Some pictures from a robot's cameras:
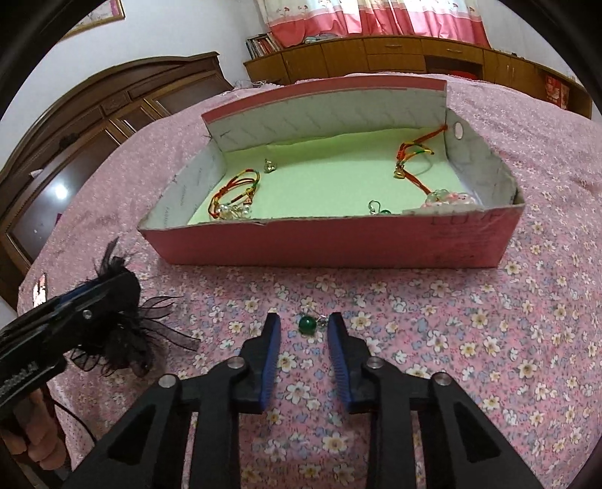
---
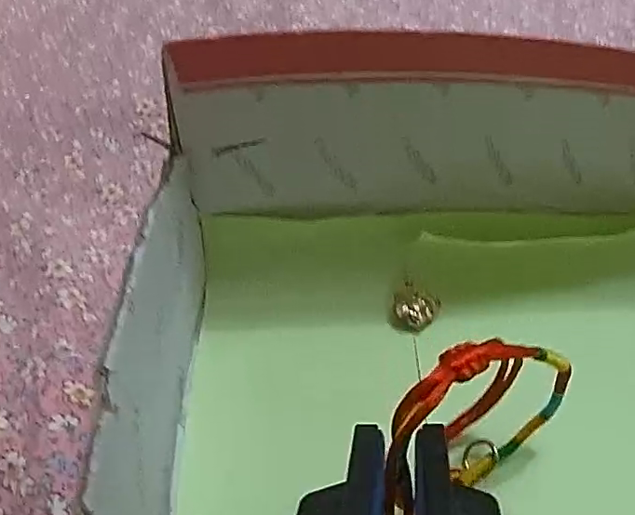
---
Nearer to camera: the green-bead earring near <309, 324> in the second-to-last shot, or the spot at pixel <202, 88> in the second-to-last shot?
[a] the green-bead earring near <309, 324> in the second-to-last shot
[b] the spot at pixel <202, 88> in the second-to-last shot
a
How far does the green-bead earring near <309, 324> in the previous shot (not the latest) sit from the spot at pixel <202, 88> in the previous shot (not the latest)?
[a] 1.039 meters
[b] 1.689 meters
b
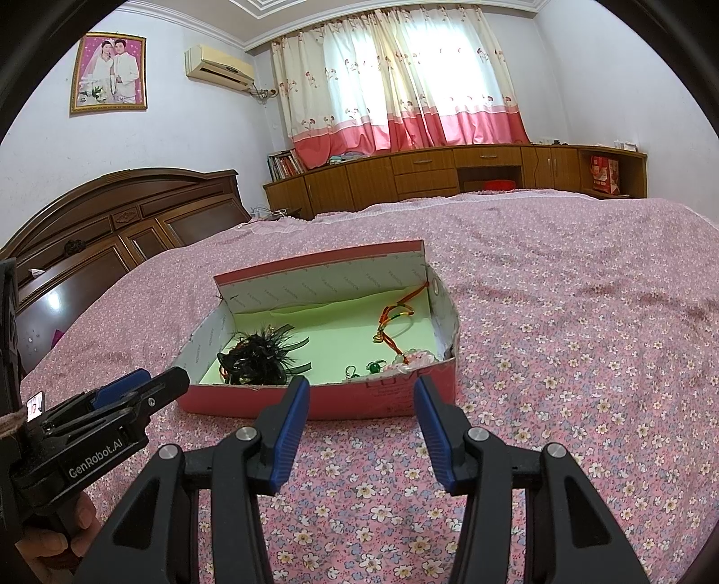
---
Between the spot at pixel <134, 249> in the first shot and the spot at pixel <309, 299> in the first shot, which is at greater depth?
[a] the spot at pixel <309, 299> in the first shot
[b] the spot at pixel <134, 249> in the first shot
b
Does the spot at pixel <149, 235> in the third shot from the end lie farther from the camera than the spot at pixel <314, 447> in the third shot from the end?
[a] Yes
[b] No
a
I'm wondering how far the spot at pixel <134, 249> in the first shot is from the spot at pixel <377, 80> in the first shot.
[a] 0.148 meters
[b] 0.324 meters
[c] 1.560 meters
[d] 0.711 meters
b
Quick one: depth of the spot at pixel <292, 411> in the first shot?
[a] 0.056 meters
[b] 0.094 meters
b
